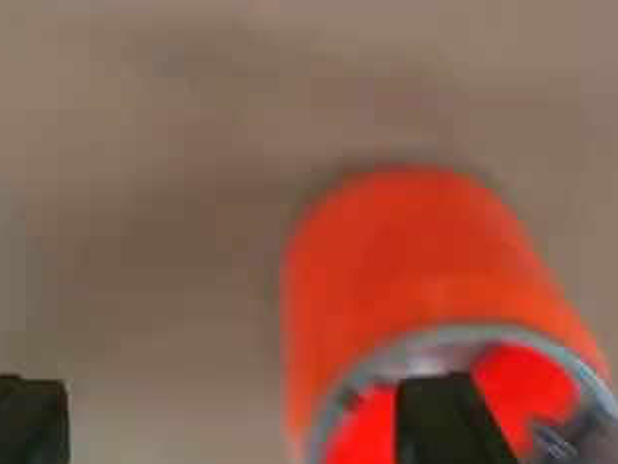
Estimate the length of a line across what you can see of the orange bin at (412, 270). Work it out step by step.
Real size ≈ 18.0 cm
Edges: (290, 441), (534, 251)
Size in pixels = sqrt((534 - 290)^2 + (441 - 251)^2) = 309 px
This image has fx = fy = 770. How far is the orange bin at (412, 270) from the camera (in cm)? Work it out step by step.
Distance = focal length * real size / size in pixels = 770 * 18.0 / 309 = 44.9 cm
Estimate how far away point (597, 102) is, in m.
0.539
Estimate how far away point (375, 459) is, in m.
0.471
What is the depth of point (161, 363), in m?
0.606
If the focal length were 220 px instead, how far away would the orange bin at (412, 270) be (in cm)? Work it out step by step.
Distance = focal length * real size / size in pixels = 220 * 18.0 / 309 = 12.8 cm
